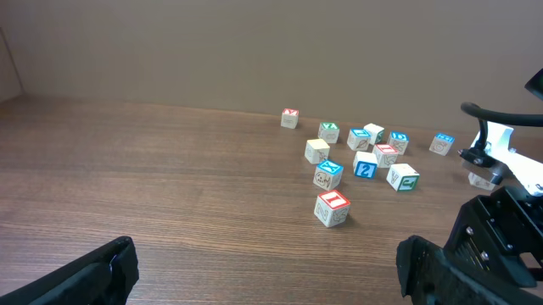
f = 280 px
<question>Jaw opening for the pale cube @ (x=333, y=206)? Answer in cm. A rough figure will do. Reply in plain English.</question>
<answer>The pale cube @ (x=333, y=206) is approximately 5 cm in width.</answer>
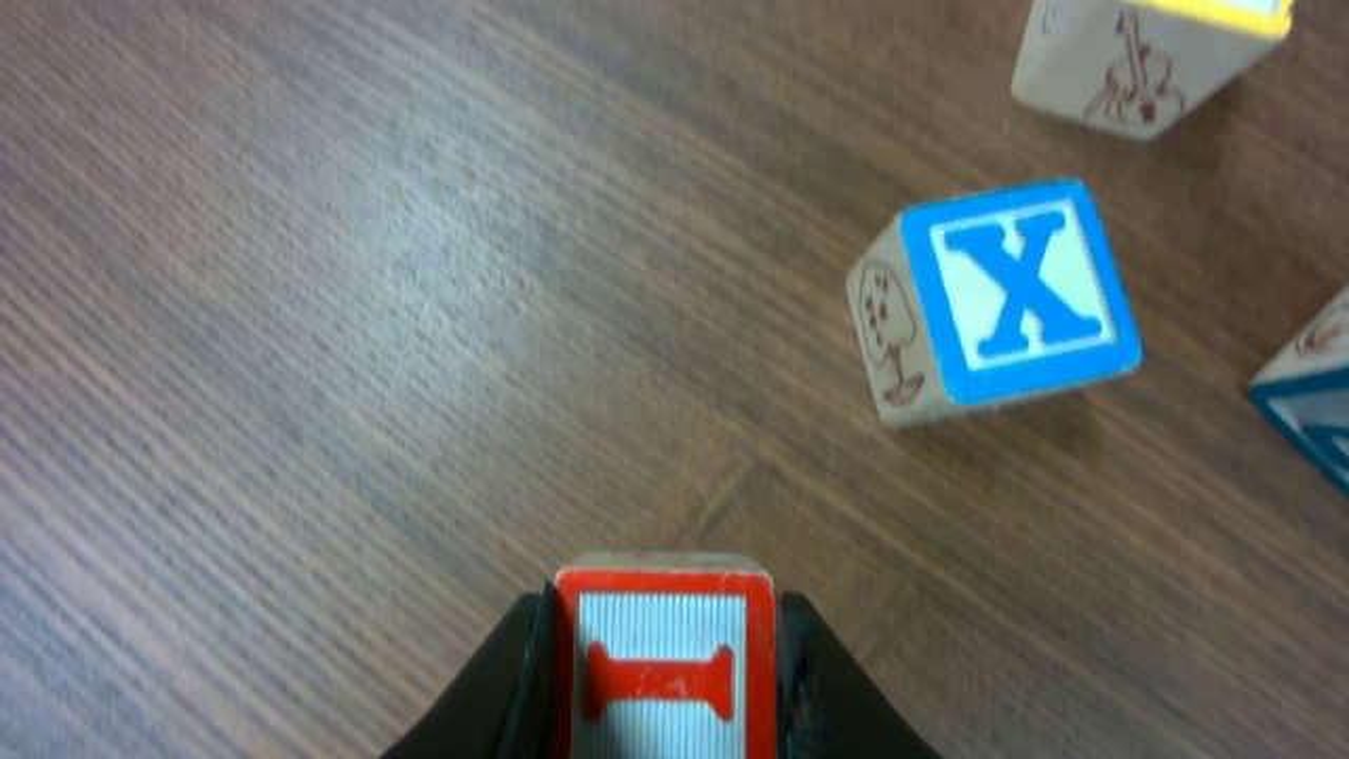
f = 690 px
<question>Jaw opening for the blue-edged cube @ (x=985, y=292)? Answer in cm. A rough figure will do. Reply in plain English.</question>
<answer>The blue-edged cube @ (x=985, y=292) is approximately 4 cm in width.</answer>
